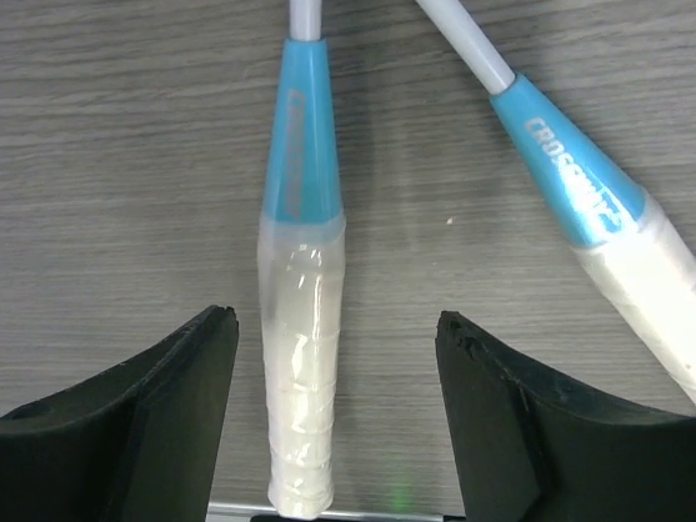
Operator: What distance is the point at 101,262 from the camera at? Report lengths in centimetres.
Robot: 19.5 centimetres
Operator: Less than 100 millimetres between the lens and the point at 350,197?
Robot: no
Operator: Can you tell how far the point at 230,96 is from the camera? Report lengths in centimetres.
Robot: 14.3 centimetres
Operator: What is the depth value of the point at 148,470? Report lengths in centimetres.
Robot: 8.0 centimetres
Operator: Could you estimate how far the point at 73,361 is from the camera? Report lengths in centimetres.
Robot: 24.5 centimetres
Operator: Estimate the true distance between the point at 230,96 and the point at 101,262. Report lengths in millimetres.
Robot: 96 millimetres
